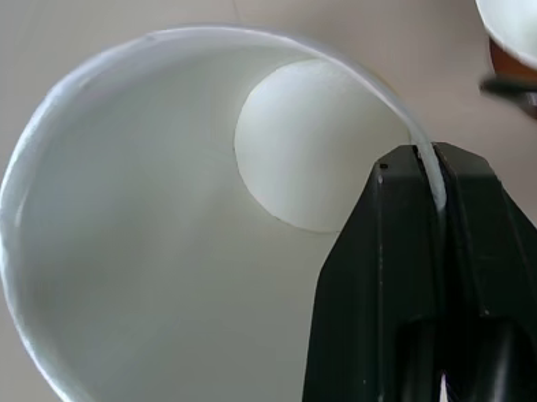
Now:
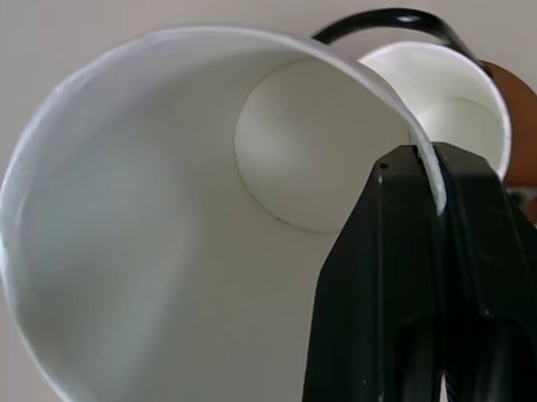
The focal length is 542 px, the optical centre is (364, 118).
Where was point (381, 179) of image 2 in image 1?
on the gripper
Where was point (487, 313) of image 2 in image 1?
on the gripper
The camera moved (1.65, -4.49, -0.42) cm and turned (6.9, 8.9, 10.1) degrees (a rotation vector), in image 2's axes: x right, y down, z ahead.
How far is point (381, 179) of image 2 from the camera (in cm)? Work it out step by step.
Match in image 1: it moves with the camera, so can't triangulate
Depth by eye: about 7.6 cm
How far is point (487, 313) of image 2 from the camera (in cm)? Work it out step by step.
Match in image 1: it moves with the camera, so can't triangulate
Depth by eye: about 5.9 cm
